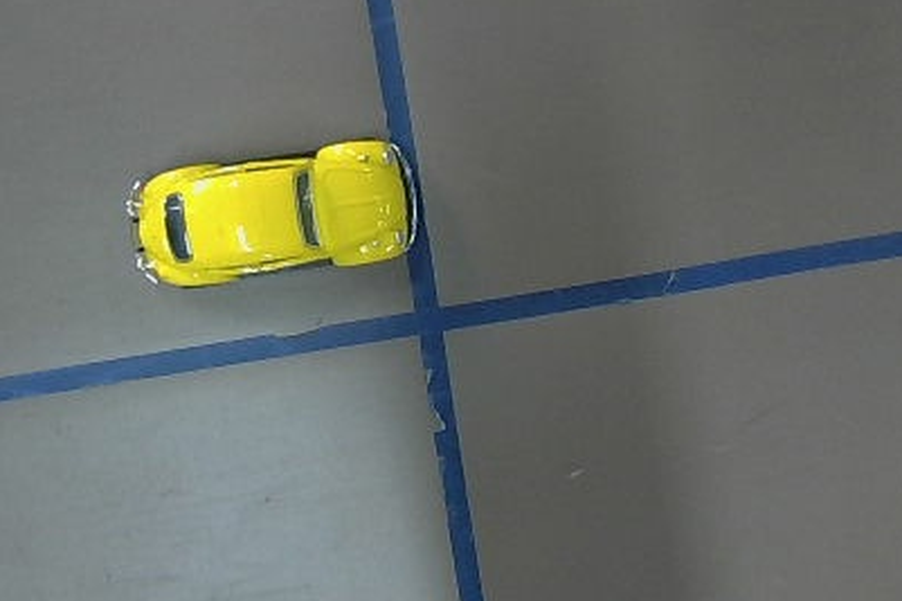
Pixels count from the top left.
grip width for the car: 4.1 centimeters
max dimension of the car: 11.0 centimeters
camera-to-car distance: 39.0 centimeters
